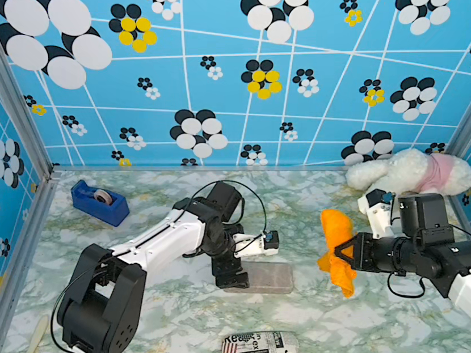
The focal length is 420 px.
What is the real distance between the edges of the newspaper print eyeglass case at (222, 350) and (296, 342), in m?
0.155
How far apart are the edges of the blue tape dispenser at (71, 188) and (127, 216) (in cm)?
16.5
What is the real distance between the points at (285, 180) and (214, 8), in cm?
49.8
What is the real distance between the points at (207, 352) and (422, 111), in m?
0.833
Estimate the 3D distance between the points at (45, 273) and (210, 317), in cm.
41.7
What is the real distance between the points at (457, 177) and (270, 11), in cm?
63.6
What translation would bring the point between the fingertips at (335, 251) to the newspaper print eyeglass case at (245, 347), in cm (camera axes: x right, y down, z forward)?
-17.3, 20.2, 4.2
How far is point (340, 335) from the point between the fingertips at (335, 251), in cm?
21.7
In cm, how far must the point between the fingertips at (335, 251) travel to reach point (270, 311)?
22.6
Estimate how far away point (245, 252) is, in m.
0.830
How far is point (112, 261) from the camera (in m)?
0.556
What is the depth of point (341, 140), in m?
1.203
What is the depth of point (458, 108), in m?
1.112
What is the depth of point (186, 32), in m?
0.959
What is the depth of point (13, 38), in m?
0.957
